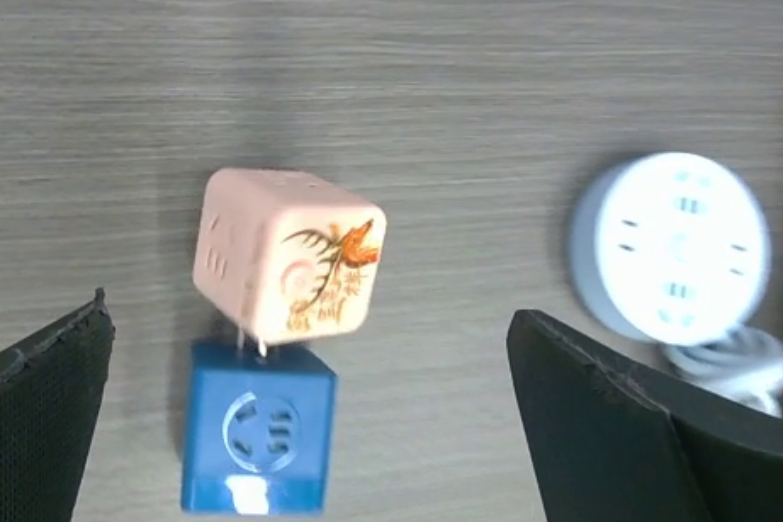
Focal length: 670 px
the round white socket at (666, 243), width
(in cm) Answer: ~10.7 centimeters
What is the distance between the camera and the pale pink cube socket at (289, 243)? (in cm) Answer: ~23.5 centimeters
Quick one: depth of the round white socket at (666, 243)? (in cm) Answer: ~34.1 centimeters
